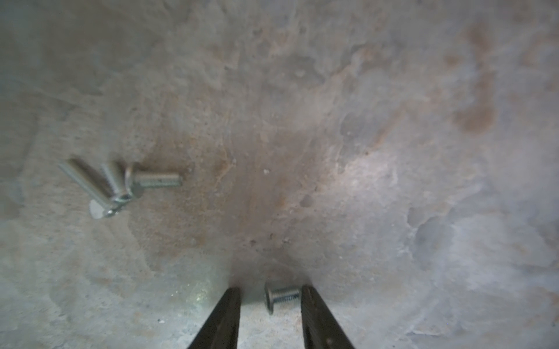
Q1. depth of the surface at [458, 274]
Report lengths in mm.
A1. 86 mm

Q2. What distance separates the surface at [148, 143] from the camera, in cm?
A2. 6.5 cm

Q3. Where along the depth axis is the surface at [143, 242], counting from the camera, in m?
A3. 0.081 m

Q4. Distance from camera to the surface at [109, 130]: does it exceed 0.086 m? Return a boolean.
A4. false

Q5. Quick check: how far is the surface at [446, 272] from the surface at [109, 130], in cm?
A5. 14.1 cm

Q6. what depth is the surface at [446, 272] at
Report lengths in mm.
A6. 86 mm

